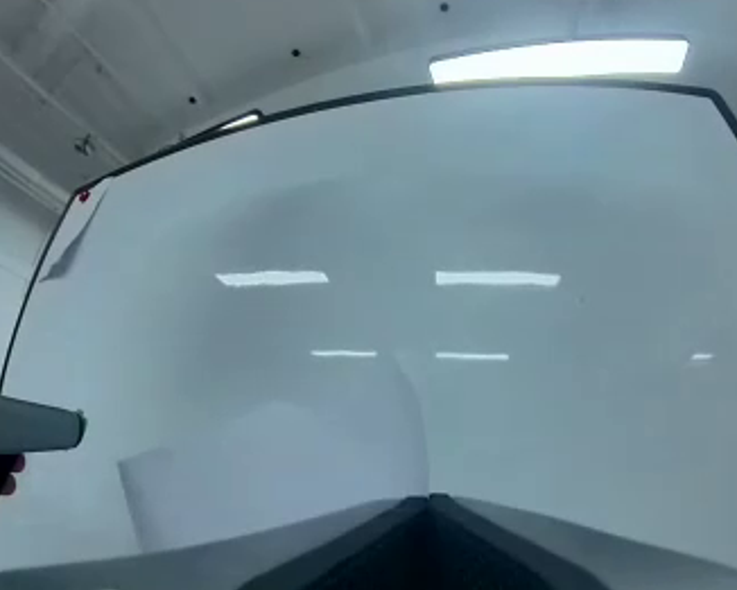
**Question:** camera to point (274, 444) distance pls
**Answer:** 26.6 centimeters from the camera.

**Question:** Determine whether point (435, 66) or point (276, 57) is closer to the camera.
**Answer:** That would be point (435, 66).

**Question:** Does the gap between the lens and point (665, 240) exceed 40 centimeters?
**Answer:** no

